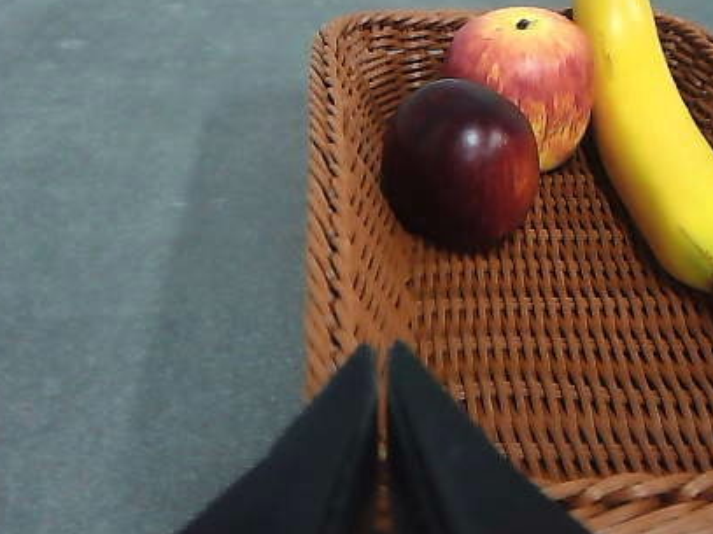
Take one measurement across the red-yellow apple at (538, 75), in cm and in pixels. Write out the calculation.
Actual size ≈ 6.9 cm
Edge pixels: (480, 15), (587, 126)
Apparent size = sqrt((587 - 480)^2 + (126 - 15)^2) = 154 px
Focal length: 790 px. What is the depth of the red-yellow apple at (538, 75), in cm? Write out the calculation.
Distance from the camera = focal length * actual size / apparent size = 790 * 6.9 / 154 = 35.4 cm
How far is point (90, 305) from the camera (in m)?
0.305
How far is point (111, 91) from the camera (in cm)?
45.4
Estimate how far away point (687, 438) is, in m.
0.251
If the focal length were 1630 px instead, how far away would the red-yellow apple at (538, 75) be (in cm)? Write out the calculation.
Distance from the camera = focal length * actual size / apparent size = 1630 * 6.9 / 154 = 73.0 cm
